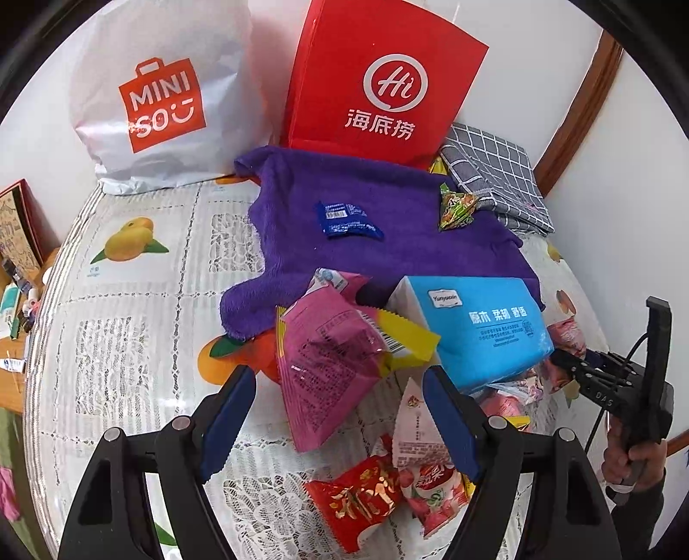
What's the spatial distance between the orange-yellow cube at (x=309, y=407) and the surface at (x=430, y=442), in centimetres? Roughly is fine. I don't see any orange-yellow cube in this image.
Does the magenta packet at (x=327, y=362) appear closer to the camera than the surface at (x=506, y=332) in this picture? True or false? true
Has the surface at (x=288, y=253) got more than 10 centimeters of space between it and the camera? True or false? true
